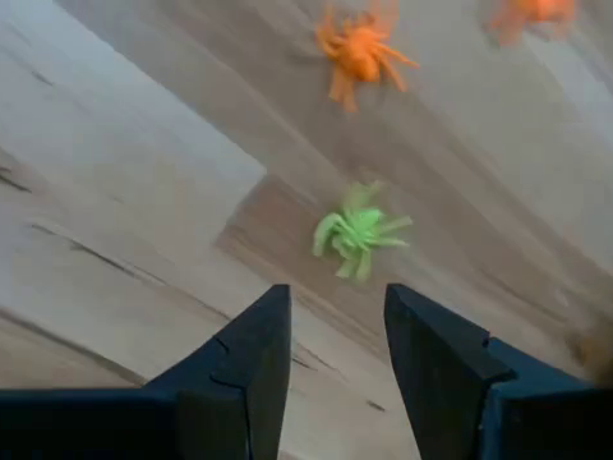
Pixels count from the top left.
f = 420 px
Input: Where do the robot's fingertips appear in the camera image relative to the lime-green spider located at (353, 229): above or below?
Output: The robot's fingertips appear below the lime-green spider located at (353, 229) in the camera image.
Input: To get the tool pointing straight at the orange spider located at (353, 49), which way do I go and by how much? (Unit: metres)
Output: Jog 0.005 metres to the right and 0.063 metres up.
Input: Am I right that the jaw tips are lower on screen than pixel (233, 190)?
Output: Yes.
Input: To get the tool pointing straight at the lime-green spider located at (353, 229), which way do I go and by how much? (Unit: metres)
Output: Jog 0.007 metres to the right and 0.003 metres up.
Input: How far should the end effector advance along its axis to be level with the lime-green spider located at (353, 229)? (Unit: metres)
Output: Still 0.045 metres.
